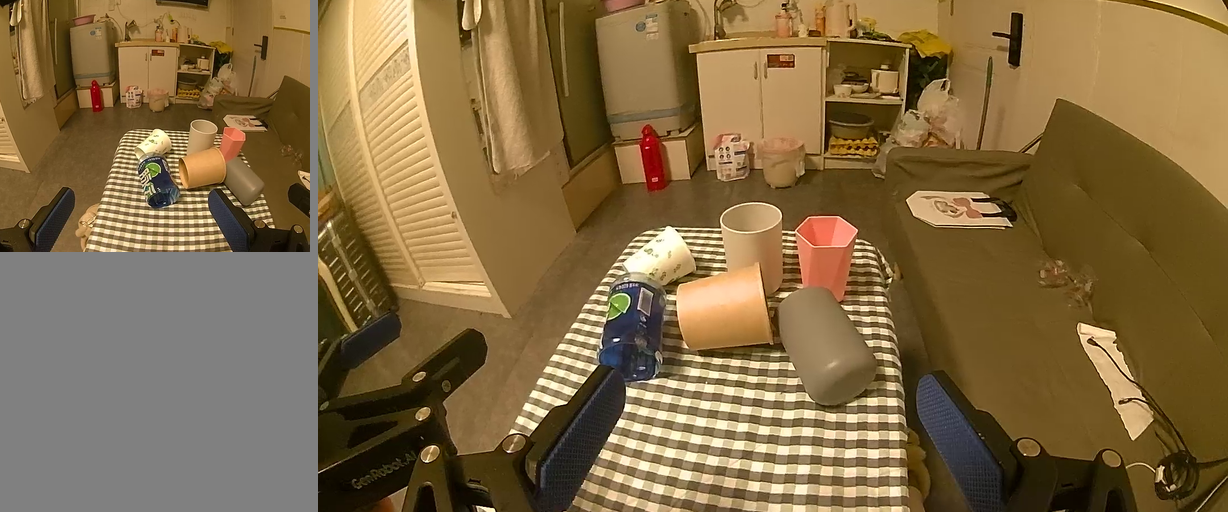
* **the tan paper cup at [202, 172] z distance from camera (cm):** 31.8
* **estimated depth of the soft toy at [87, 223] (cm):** 58.6
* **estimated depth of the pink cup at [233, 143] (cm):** 37.7
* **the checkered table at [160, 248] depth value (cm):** 22.6
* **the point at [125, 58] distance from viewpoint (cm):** 181.8
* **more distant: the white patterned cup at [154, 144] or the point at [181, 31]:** point at [181, 31]
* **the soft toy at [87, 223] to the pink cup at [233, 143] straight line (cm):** 66.8
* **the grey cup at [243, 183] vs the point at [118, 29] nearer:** grey cup at [243, 183]
